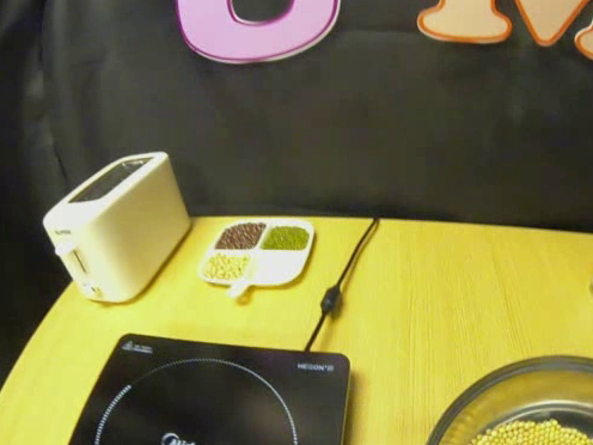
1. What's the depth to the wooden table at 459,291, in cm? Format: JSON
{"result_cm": 43.7}
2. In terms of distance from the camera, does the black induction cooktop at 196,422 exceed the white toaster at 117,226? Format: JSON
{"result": false}
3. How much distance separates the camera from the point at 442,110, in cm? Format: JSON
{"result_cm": 46.7}
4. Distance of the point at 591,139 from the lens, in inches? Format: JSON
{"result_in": 16.1}
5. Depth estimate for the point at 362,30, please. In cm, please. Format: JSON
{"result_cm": 42.7}
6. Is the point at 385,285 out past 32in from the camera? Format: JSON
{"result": false}
